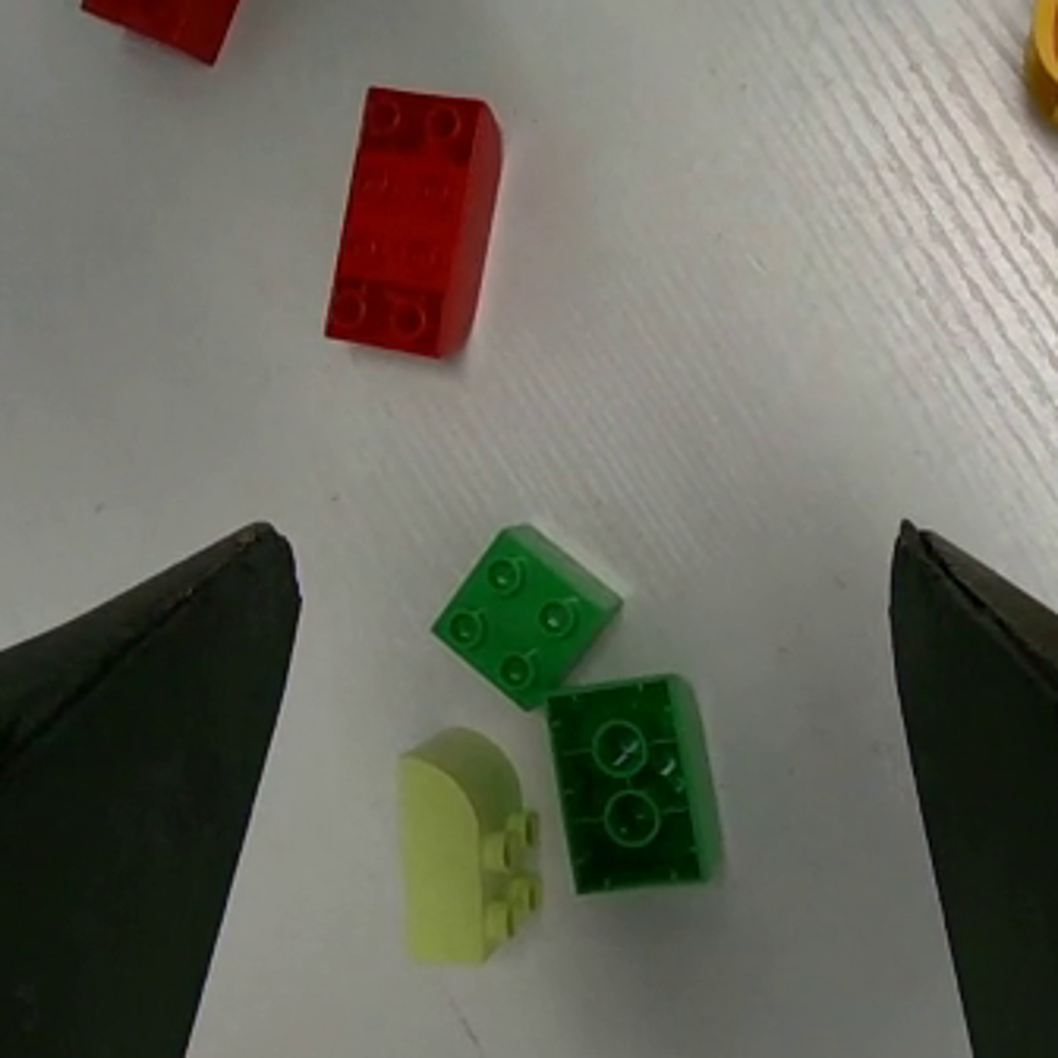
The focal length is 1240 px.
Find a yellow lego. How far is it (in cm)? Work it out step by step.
Position in the image: (470, 832)
Opposite edges: (464, 731), (475, 961)
Apparent span = √((475 - 464)² + (961 - 731)²) = 230 px
True span ≈ 5.3 cm
Distance from the camera = focal length · true span / apparent span = 1240 · 5.3 / 230 = 28.6 cm
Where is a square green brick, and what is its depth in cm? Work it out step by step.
Position in the image: (527, 612)
Opposite edges: (480, 671), (571, 558)
Apparent span = √((571 - 480)² + (671 - 558)²) = 145 px
True span ≈ 3.4 cm
Distance from the camera = focal length · true span / apparent span = 1240 · 3.4 / 145 = 29.1 cm
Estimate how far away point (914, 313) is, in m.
0.291
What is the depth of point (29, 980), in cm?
8.5
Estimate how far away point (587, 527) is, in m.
0.309
